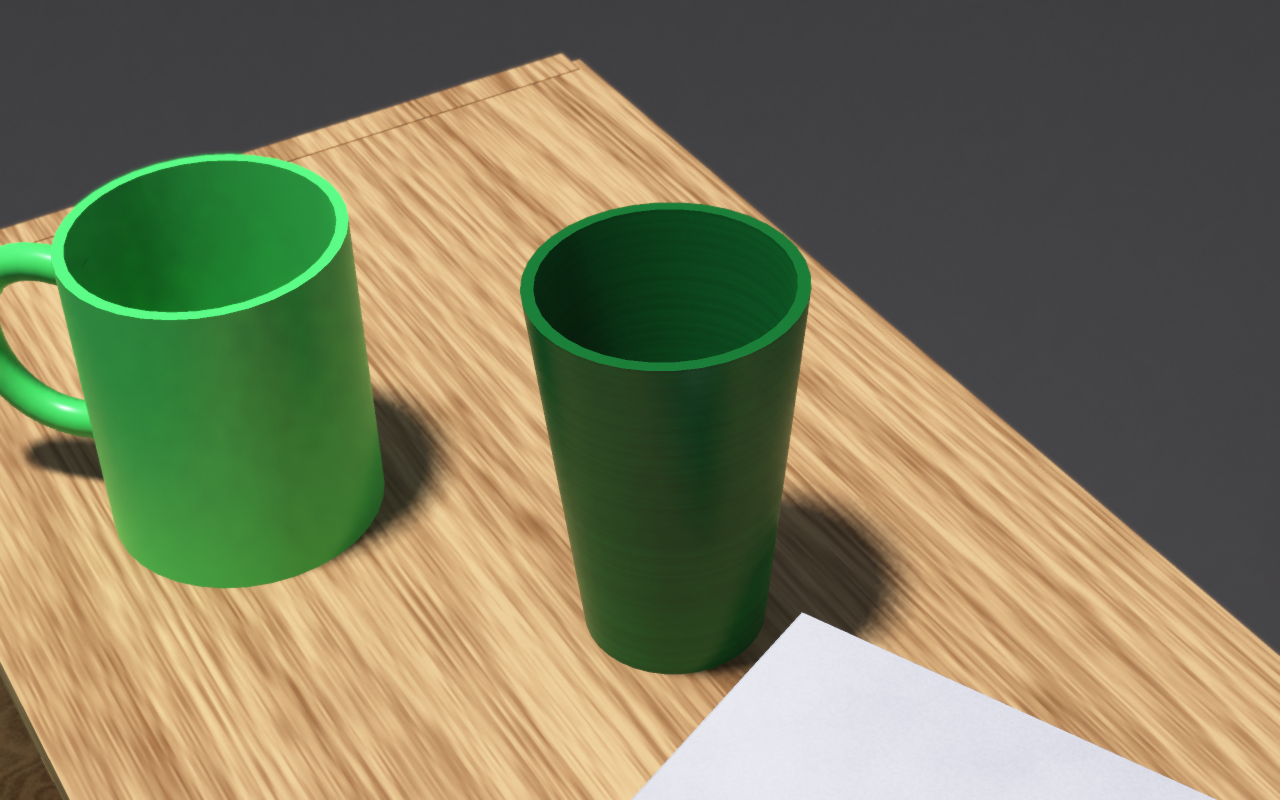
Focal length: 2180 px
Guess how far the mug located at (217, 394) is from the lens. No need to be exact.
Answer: ~52 centimetres
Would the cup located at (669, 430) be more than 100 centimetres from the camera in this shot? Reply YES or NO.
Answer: NO
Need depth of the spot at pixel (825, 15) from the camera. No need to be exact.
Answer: ~345 centimetres
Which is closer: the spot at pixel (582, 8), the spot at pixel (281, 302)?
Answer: the spot at pixel (281, 302)
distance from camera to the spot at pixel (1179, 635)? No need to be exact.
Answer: ~54 centimetres
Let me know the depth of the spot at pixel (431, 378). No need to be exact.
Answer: ~63 centimetres
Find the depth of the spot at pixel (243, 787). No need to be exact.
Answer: ~51 centimetres
